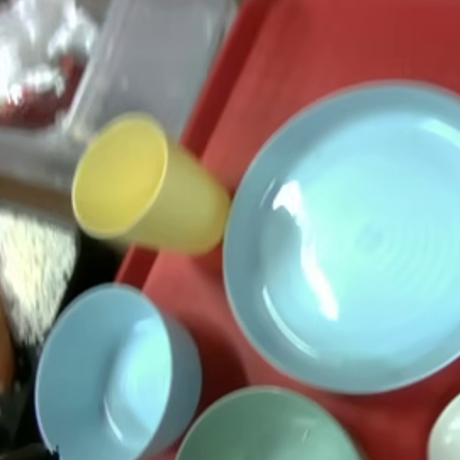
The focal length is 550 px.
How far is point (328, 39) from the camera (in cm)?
38.7
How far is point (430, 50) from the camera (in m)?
0.349
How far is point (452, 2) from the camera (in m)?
0.350
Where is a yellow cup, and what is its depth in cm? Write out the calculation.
Pixel: (124, 182)
Edges: (78, 168), (227, 198)
Size in the image = sqrt((227 - 78)^2 + (198 - 168)^2) = 152 px
Physical size ≈ 9.5 cm
Distance = focal length * physical size / size in the image = 550 * 9.5 / 152 = 34.4 cm
